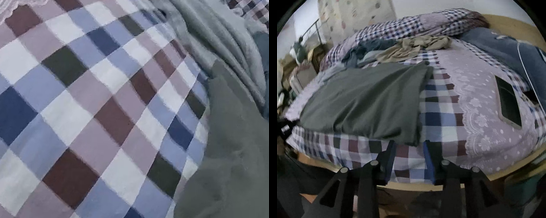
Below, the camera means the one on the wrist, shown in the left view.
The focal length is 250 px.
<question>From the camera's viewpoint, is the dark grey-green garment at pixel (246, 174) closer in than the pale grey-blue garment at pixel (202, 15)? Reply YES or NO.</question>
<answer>YES</answer>
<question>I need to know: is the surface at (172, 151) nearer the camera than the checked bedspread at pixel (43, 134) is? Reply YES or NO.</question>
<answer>NO</answer>
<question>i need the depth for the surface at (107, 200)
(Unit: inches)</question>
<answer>5 inches</answer>
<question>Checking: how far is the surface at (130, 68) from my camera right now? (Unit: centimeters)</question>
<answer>19 centimeters</answer>
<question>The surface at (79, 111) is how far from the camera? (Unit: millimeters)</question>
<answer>143 millimeters</answer>
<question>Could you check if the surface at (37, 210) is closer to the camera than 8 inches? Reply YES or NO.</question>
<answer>YES</answer>
